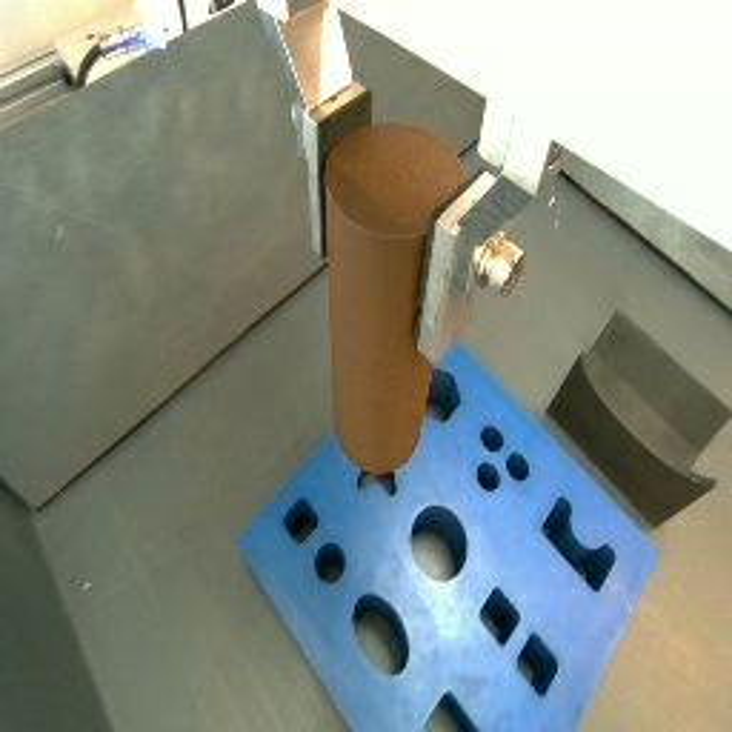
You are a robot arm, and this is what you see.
Prompt: How far away from the viewer does pixel (559, 690) sit?
A) 30 cm
B) 49 cm
Response: A)

Prompt: Depth comparison between pixel (667, 92) and pixel (238, 92): which is farther?
A) pixel (238, 92)
B) pixel (667, 92)
Response: A)

Prompt: Quick one: pixel (61, 670) nearer the lens than pixel (241, 527)?
A) No
B) Yes
Response: B)

Prompt: So how far away from us is pixel (241, 444) in this picture?
A) 29 cm
B) 19 cm
C) 42 cm
D) 62 cm
Response: C)

